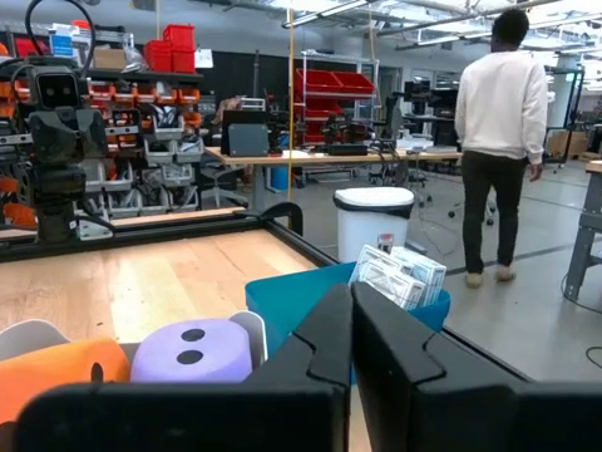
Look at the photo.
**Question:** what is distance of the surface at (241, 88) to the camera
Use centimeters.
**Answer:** ~493 centimetres.

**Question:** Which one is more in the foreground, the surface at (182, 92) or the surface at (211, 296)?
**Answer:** The surface at (211, 296).

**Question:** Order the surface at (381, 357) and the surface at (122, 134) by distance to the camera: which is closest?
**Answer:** The surface at (381, 357).

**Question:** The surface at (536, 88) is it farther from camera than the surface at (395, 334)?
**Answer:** Yes.

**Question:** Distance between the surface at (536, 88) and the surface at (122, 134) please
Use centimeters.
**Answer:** ~223 centimetres.

